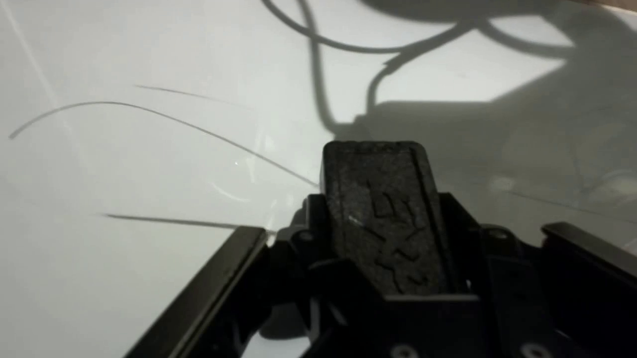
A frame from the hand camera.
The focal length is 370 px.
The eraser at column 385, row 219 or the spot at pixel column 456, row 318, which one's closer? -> the spot at pixel column 456, row 318
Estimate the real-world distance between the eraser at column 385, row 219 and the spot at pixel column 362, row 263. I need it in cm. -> 2.2 cm
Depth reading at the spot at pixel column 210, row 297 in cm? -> 9.2 cm
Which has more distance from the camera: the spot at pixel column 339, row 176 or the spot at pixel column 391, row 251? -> the spot at pixel column 339, row 176
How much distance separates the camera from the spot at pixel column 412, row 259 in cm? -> 13.4 cm
